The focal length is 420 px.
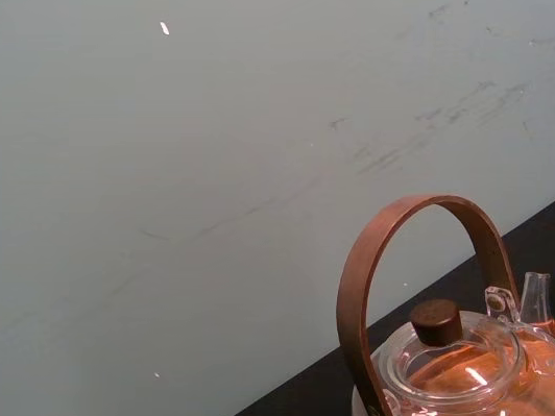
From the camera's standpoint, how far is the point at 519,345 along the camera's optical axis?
0.213 metres

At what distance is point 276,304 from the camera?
17.58 inches

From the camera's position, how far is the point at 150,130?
384 mm

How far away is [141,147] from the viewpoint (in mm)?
384

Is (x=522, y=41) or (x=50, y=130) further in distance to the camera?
(x=522, y=41)

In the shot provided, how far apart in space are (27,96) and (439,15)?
0.420 meters

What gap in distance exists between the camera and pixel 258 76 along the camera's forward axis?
405 mm

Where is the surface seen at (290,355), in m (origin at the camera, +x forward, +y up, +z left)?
(0.461, -0.165, -0.014)

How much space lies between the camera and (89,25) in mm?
356

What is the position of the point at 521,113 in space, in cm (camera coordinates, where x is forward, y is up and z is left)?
(50.6, 11.6, -29.7)

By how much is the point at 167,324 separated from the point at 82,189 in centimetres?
15.6

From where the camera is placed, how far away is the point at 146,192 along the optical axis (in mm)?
391

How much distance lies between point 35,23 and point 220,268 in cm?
27.3

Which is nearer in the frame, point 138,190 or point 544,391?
point 544,391

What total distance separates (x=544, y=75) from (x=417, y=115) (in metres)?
0.184

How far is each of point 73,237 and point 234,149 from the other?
0.171m

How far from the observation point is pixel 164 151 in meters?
0.391

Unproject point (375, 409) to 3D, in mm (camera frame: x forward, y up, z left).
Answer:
(219, -108, -52)

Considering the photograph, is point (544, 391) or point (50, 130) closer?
point (544, 391)

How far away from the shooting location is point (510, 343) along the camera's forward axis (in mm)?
215

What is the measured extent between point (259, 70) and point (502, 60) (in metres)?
0.295

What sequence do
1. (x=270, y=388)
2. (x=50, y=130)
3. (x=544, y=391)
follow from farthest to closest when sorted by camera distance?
(x=270, y=388), (x=50, y=130), (x=544, y=391)

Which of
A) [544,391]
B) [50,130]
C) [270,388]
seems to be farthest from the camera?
[270,388]
